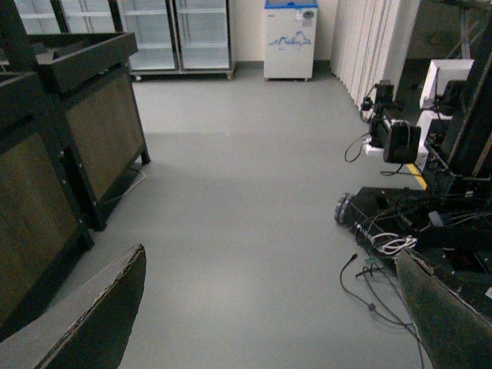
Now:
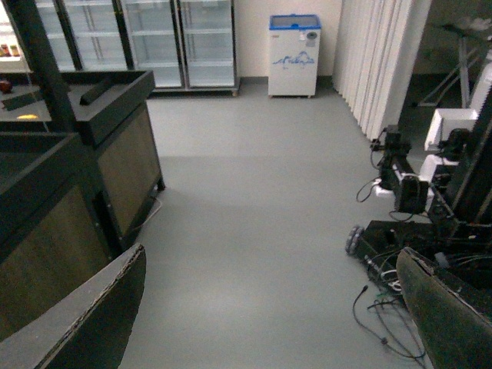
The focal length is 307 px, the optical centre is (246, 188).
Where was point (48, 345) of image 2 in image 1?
on the gripper
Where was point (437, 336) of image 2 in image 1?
on the gripper
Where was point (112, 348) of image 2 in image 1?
on the gripper
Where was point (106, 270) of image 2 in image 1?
on the gripper
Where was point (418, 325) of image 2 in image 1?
on the gripper
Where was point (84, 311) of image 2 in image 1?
on the gripper
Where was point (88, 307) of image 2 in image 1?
on the gripper
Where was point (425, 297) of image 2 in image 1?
on the gripper
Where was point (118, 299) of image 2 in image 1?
on the gripper
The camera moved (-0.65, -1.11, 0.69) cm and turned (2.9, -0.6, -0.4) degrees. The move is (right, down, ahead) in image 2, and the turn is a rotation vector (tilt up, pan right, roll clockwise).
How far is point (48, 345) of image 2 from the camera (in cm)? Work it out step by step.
Same point in image 1: it moves with the camera, so can't triangulate
Depth by eye ≈ 6.0 cm
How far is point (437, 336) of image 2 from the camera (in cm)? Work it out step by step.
Same point in image 1: it moves with the camera, so can't triangulate
Depth by eye ≈ 8.2 cm
